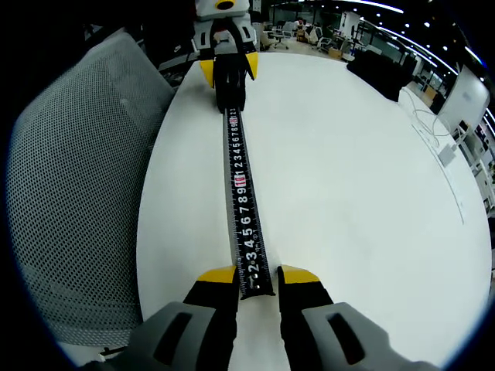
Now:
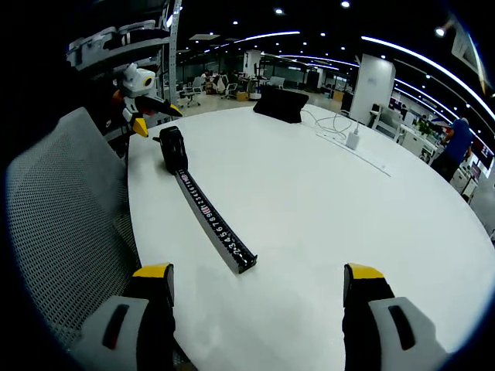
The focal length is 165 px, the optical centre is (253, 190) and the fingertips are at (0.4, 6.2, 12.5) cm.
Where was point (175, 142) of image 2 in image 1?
[231, 71]
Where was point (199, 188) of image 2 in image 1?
[244, 143]
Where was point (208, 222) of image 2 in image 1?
[234, 201]
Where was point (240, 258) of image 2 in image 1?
[250, 282]
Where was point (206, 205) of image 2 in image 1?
[245, 172]
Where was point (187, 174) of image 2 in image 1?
[238, 117]
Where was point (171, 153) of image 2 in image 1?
[225, 85]
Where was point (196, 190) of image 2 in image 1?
[240, 144]
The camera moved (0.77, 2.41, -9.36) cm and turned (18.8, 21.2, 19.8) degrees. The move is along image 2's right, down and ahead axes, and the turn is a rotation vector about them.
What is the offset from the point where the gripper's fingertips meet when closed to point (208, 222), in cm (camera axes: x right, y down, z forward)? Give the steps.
In image 1: (234, 201)
Lens distortion: small
With the camera's turn undone = (234, 201) rotated by (-18.8, -21.2, -19.8) degrees = (179, 283)
Parallax in y = 283 - 222 = 61 px
Pixels from centre = 283 - 190 = 93 px
Depth = (focal length × move down - pixels from centre × move ahead) / parallax = (165 × 2.41 - 93 × (-9.36)) / 61 = (397.65 - (-870.48)) / 61 = 1268.13 / 61 = 20.8 cm
Right of the camera ≈ -5.9 cm
Down from the camera ≈ 4.2 cm
Offset = (right, down, depth) - fingertips = (-5.9, 4.2, 20.8) - (0.4, 6.2, 12.5) = (-6.3, -2.0, 8.3) cm
If I closed now, would that point be between the fingertips? no
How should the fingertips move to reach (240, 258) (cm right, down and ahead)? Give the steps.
In image 1: (250, 282)
Lens distortion: significant, but it mostly cancels in the depth
With the camera's turn undone = (250, 282) rotated by (-18.8, -21.2, -19.8) degrees = (232, 385)
Parallax in y = 385 - 258 = 127 px
Pixels from centre = 385 - 190 = 195 px
Depth = (focal length × move down - pixels from centre × move ahead) / parallax = (165 × 2.41 - 195 × (-9.36)) / 127 = (397.65 - (-1825.2)) / 127 = 2222.85 / 127 = 17.5 cm
Right of the camera ≈ -1.5 cm
Down from the camera ≈ 7.8 cm
Offset = (right, down, depth) - fingertips = (-1.5, 7.8, 17.5) - (0.4, 6.2, 12.5) = (-1.9, 1.6, 5.0) cm
If I closed now, would that point be between the fingertips? no
